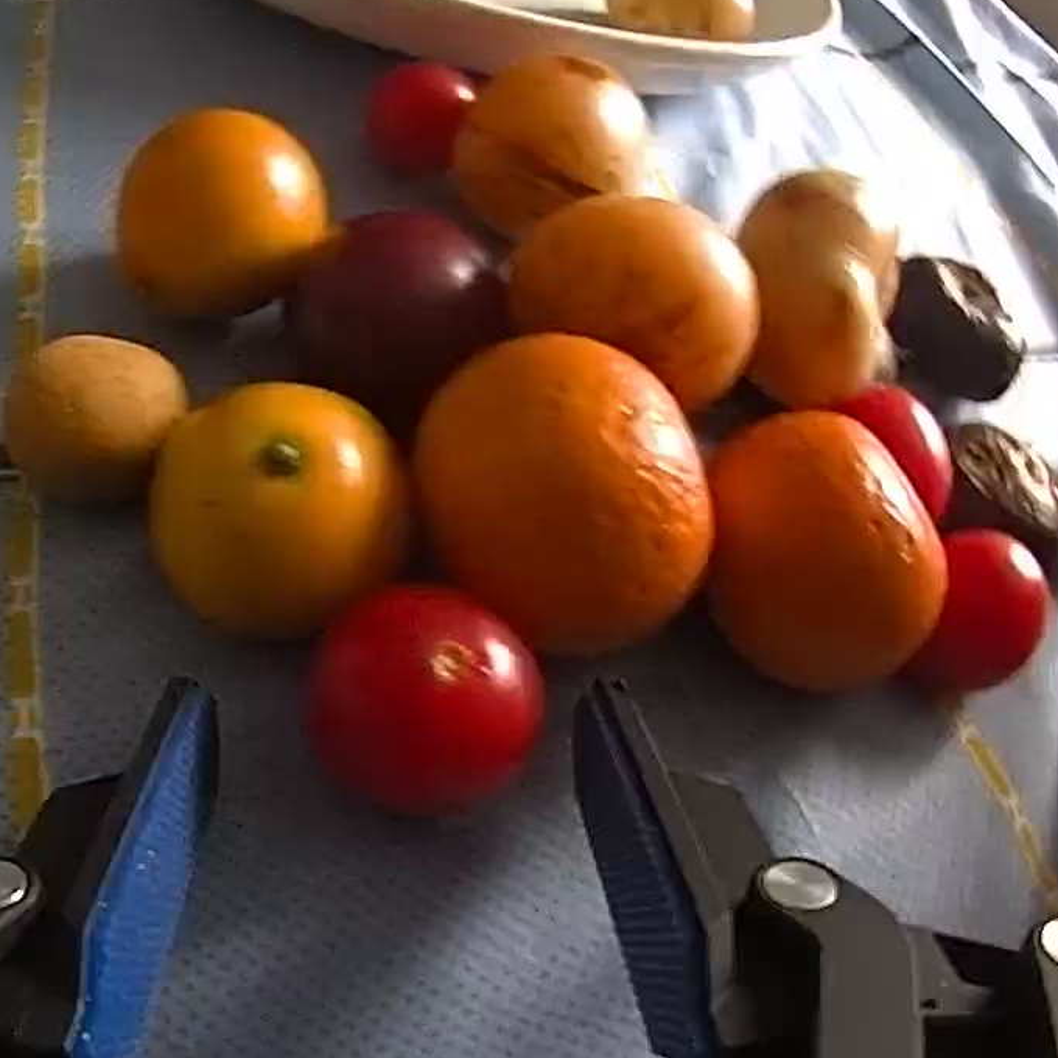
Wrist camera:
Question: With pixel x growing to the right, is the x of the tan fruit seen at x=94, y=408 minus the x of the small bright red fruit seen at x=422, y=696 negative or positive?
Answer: negative

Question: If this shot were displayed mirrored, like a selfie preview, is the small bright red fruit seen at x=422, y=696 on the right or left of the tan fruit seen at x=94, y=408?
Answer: left

